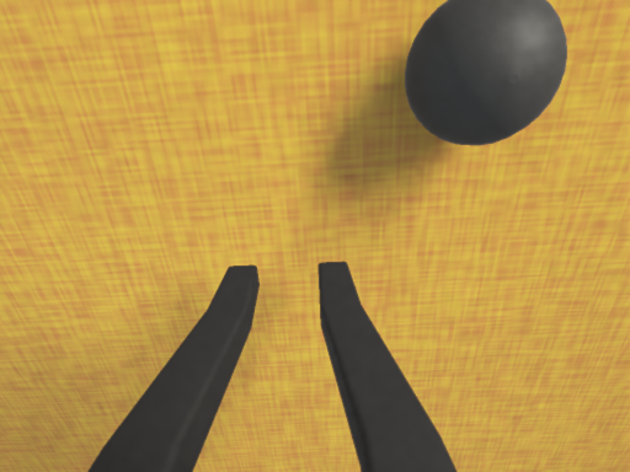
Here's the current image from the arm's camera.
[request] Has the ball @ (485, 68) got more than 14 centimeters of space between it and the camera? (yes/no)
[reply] no
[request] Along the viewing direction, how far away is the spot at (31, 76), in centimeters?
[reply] 11.9 centimeters
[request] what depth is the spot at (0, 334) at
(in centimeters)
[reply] 17.4 centimeters
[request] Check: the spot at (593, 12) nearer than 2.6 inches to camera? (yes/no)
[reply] no
